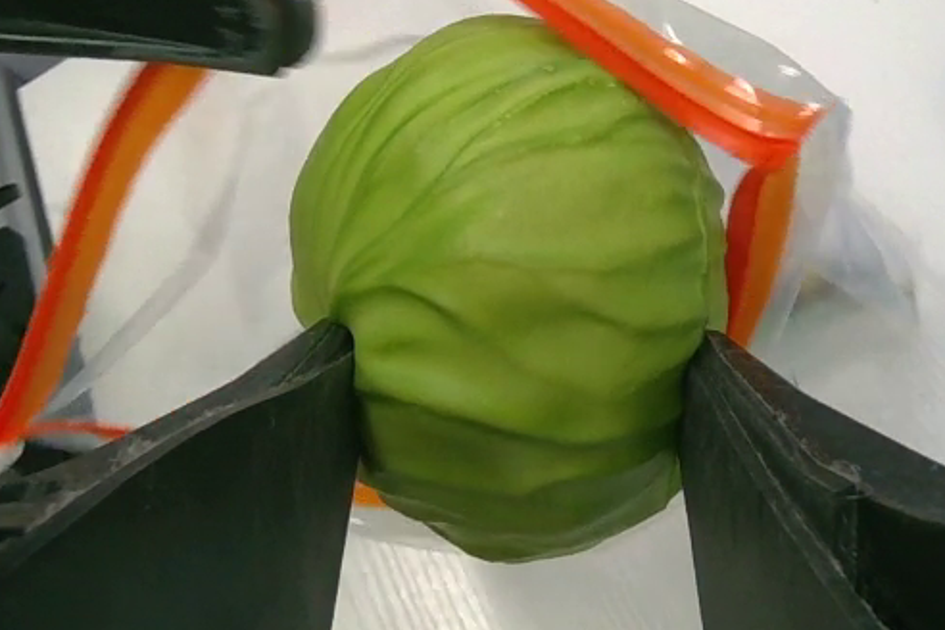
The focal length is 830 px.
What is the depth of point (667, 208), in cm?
12.5
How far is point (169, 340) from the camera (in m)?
0.457
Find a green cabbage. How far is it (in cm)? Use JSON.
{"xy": [508, 248], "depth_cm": 11.6}
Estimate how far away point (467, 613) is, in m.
0.342
